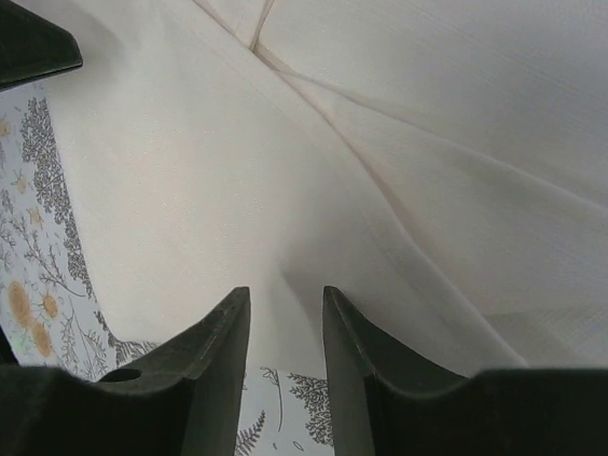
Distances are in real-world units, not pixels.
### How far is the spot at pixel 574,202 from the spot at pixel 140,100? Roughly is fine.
0.18 m

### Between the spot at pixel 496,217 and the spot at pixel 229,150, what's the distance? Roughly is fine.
0.11 m

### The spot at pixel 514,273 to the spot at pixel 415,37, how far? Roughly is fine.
0.08 m

